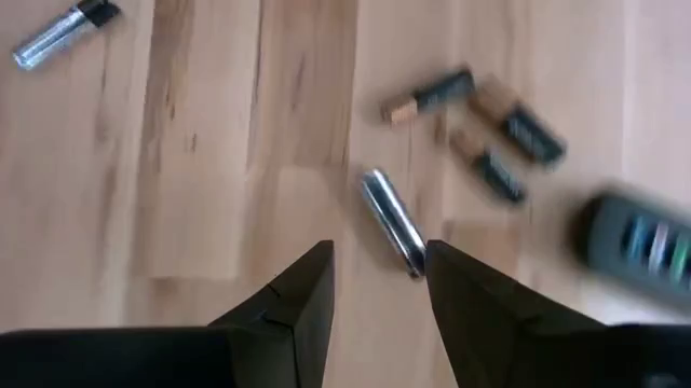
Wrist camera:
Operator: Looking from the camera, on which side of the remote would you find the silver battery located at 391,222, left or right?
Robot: left
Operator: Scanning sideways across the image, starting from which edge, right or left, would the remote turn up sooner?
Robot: right
